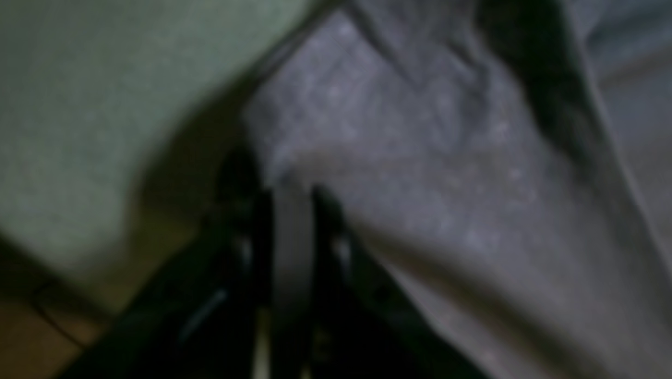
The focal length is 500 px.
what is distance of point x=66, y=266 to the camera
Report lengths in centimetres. 12.3 centimetres, roughly.
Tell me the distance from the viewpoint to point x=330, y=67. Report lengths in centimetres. I'd say 14.1 centimetres.
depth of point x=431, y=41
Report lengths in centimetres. Approximately 15.2 centimetres.
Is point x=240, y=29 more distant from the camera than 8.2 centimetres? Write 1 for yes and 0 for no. 1
